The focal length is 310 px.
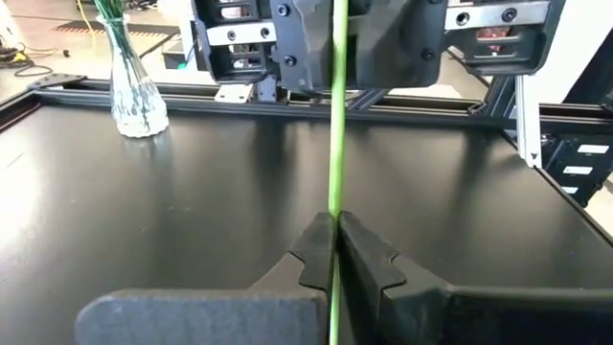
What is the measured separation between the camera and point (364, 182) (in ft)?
1.206

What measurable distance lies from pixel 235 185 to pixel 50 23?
5.098 metres

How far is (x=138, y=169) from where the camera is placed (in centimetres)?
36.7

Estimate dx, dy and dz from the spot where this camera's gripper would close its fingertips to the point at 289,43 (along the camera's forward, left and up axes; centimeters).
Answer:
(2.9, 1.9, 7.8)

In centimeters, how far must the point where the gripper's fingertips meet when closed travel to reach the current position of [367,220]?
21.5

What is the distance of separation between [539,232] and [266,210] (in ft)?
0.928

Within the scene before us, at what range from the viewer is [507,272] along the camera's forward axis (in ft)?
0.896

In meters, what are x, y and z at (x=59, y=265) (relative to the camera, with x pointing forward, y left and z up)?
(0.255, 0.207, -0.075)

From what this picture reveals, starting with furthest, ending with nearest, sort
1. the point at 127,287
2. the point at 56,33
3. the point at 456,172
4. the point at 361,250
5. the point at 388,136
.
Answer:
the point at 56,33 → the point at 388,136 → the point at 456,172 → the point at 127,287 → the point at 361,250

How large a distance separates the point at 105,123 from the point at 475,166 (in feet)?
1.722

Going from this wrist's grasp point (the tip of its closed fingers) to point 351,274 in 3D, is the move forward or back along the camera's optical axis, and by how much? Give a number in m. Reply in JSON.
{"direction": "back", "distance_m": 0.029}

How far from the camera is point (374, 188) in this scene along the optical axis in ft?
1.182

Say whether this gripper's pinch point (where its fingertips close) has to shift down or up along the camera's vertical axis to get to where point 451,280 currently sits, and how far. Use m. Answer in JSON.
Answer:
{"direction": "down", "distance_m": 0.071}

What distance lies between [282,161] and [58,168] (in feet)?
0.860

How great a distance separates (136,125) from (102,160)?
7.0cm

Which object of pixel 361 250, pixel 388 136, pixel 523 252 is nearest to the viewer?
pixel 361 250

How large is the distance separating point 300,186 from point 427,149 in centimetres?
20.1

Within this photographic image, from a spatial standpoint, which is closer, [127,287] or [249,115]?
[127,287]

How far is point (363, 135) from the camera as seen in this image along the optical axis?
1.503 feet

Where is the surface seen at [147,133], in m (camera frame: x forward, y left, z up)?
(0.427, 0.224, 0.058)

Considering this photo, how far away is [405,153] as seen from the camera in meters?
0.425

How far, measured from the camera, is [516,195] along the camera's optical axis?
1.199 feet

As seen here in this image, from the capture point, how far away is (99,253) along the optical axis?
0.878 feet

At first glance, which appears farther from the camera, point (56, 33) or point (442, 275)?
point (56, 33)

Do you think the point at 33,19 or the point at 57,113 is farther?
the point at 33,19

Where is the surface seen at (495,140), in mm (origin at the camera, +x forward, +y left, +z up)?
(470, -285, 53)

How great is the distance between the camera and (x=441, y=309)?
0.040 meters
